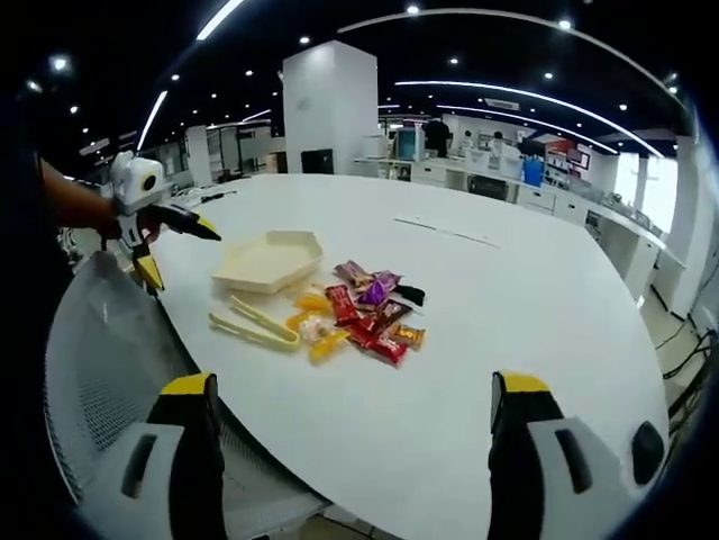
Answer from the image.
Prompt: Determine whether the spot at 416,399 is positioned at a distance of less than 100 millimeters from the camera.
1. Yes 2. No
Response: 2.

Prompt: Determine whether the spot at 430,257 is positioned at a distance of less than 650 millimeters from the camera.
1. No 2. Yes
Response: 2.

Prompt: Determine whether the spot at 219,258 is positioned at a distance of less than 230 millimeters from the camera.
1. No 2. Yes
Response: 1.

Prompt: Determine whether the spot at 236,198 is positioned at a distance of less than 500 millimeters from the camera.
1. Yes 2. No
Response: 2.

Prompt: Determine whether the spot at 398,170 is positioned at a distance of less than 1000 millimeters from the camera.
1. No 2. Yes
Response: 1.

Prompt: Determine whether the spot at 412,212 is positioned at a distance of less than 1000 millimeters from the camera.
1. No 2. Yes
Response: 2.

